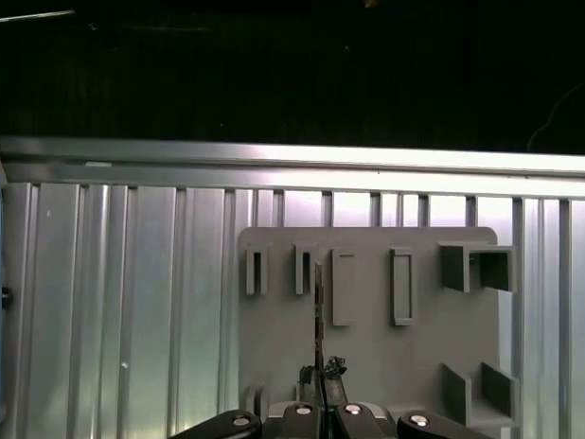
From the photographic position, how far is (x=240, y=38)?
1.12 m

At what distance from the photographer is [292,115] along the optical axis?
1.11 meters

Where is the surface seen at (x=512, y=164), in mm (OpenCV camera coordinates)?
(182, -46, 308)

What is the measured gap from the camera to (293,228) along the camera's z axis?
0.30m

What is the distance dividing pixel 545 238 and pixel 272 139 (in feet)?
2.90

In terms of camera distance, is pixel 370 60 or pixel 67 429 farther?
pixel 370 60

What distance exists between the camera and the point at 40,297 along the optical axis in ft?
0.98

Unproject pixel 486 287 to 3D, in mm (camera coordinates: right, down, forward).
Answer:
(153, 54, 294)

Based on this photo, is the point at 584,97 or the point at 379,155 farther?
the point at 584,97

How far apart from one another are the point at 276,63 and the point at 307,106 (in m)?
0.16

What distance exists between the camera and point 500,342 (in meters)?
0.30

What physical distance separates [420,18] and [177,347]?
47.61 inches

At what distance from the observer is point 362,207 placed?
306 millimetres

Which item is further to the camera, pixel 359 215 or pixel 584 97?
pixel 584 97

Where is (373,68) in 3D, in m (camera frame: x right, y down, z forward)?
(0.244, -0.454, 1.129)

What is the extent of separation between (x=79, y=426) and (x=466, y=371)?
311 mm

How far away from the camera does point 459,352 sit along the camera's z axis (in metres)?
0.29

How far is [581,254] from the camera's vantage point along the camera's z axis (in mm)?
307

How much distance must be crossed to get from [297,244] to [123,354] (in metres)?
0.17

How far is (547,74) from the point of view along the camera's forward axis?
1143 mm

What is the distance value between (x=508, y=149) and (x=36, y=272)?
1.23 metres
